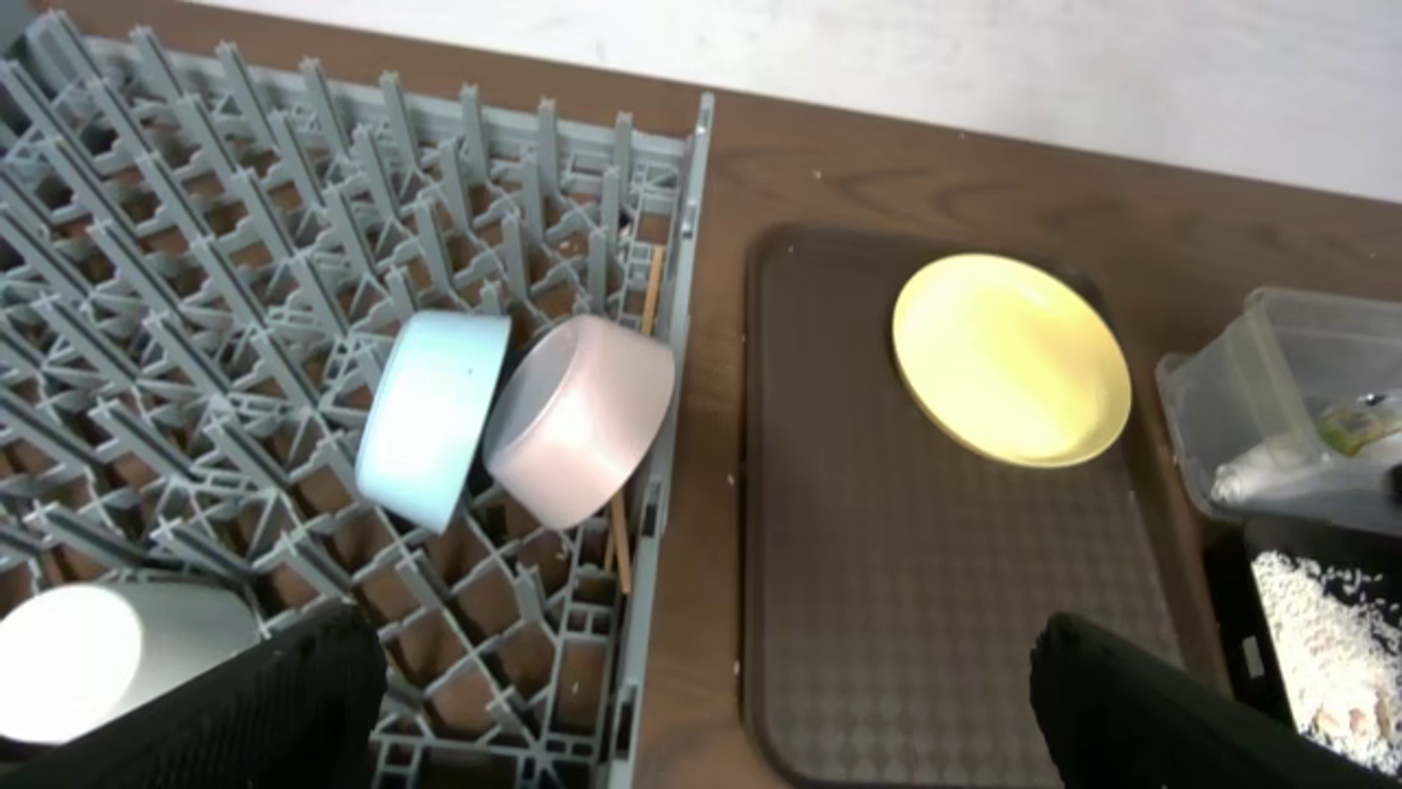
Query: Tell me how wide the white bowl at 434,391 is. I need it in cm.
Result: 5.0 centimetres
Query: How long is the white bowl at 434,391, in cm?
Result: 10.0 centimetres
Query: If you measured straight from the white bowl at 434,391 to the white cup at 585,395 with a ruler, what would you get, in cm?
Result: 6.8 centimetres
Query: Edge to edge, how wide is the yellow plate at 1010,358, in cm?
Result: 18.4 centimetres
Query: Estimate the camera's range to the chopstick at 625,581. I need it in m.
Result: 0.329 metres
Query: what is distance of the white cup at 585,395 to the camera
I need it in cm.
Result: 33.7 centimetres
